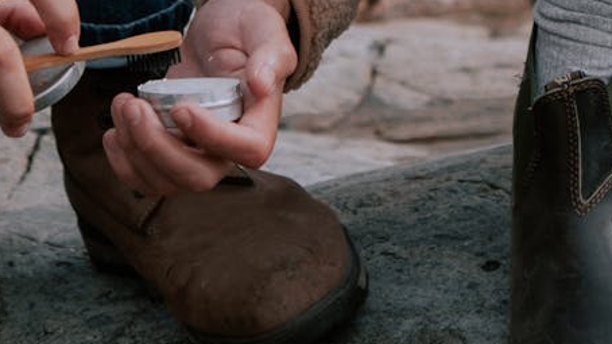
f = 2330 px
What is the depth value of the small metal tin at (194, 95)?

1182 millimetres

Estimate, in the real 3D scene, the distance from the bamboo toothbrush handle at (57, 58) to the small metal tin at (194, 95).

73 millimetres

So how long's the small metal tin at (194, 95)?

53 millimetres

